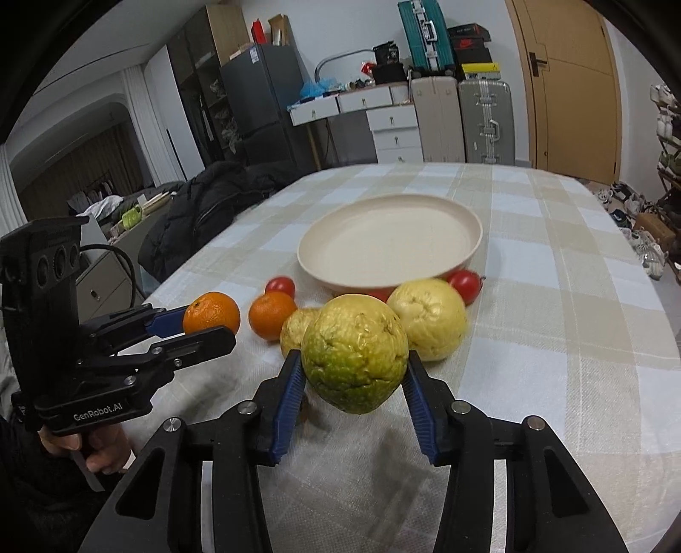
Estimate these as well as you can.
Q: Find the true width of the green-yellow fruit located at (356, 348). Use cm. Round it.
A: 5 cm
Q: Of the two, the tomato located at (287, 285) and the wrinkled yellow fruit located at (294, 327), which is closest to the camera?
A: the wrinkled yellow fruit
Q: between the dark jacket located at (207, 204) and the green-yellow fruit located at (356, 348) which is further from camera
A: the dark jacket
